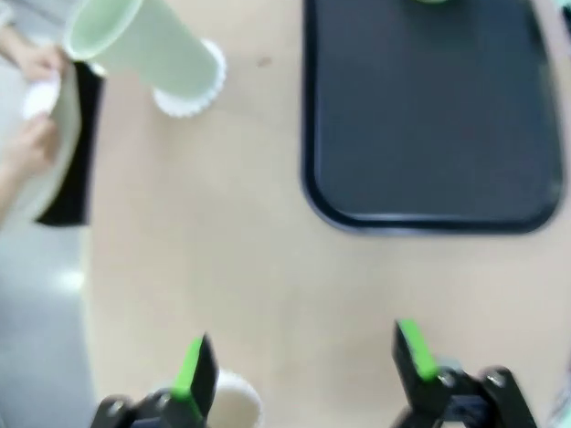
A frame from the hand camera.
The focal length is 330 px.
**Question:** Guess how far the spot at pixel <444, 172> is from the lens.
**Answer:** 0.282m

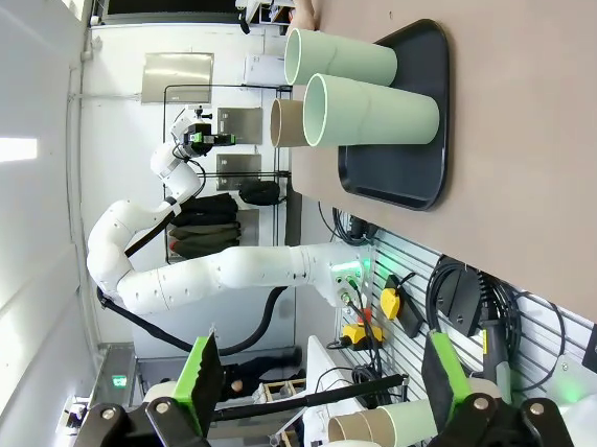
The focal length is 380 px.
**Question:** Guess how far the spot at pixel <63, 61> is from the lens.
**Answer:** 3.156m

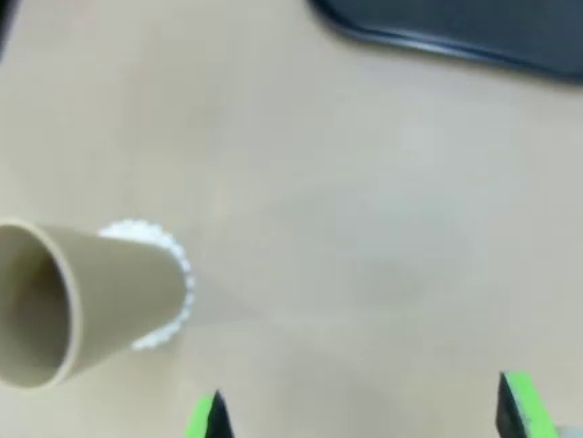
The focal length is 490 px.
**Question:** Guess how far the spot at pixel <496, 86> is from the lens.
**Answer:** 0.330m

